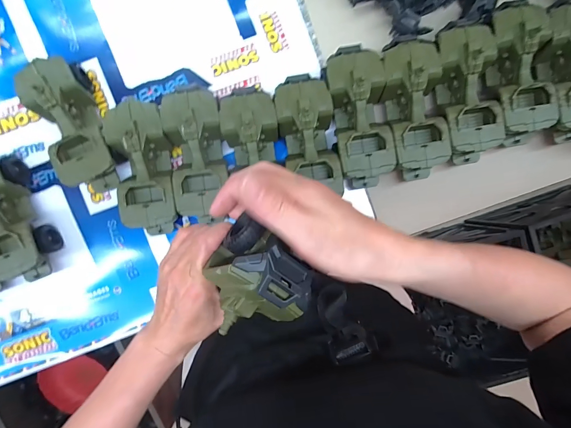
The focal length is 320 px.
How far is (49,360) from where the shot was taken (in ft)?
1.740

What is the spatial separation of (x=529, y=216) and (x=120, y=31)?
1.150 m

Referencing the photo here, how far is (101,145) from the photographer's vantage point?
1.495 ft

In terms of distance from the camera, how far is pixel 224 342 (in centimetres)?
36.7

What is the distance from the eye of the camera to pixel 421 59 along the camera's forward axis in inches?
17.33

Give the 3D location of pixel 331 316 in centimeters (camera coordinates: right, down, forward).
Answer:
(4.8, 10.9, 33.4)

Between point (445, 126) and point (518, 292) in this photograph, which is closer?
point (518, 292)

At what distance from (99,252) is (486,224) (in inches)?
43.80

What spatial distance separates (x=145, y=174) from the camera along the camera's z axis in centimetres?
46.2

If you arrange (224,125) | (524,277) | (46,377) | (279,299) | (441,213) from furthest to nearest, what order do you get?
(46,377)
(441,213)
(224,125)
(524,277)
(279,299)

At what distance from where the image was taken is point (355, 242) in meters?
0.198

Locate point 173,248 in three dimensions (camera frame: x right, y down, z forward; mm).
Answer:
(-104, 33, 300)

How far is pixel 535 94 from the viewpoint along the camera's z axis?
1.532 feet

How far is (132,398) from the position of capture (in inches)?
10.80

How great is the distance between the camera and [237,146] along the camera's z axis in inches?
19.43

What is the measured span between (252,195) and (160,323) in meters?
0.175

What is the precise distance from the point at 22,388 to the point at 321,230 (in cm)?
127.4

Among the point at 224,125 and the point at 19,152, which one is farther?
the point at 19,152

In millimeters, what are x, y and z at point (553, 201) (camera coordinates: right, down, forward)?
(884, -38, 1051)

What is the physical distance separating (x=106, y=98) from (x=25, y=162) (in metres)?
0.165

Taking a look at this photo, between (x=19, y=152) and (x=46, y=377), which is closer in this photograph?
(x=19, y=152)

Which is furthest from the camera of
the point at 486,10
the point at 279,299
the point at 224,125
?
the point at 486,10

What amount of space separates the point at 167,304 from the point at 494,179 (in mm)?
641
